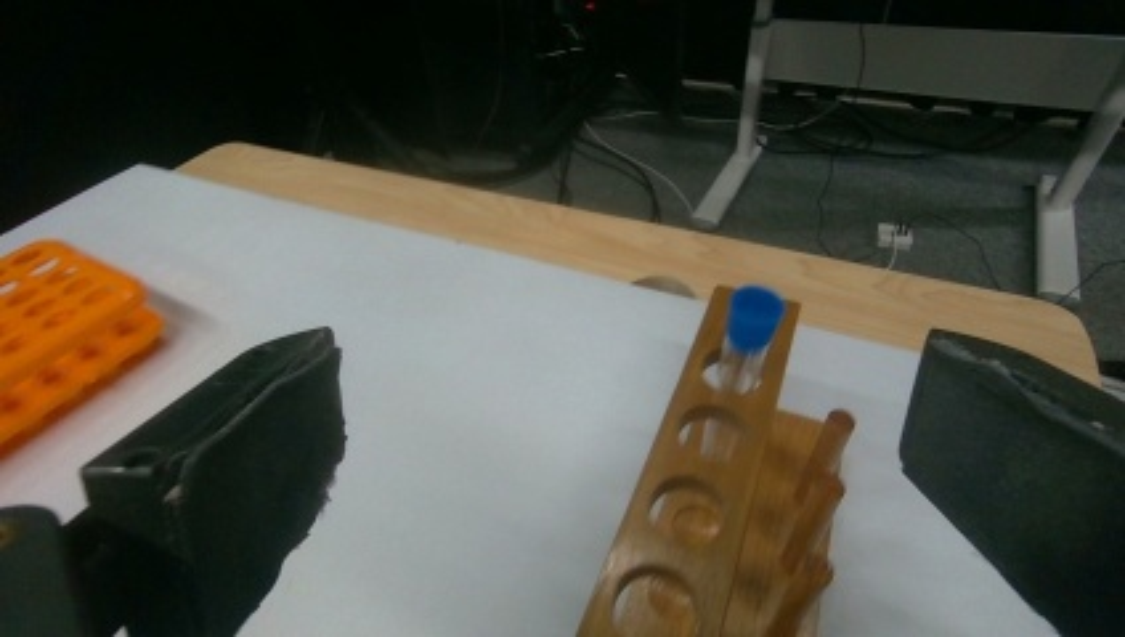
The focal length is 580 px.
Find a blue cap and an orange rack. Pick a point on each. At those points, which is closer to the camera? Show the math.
Blue cap: pixel (754, 301), depth ~ 17.9 cm
Orange rack: pixel (80, 325), depth ~ 32.8 cm
Compare the depths: 17.9 < 32.8
Closer: blue cap
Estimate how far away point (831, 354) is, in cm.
32.3
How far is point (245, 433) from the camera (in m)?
0.064
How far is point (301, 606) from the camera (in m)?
0.246
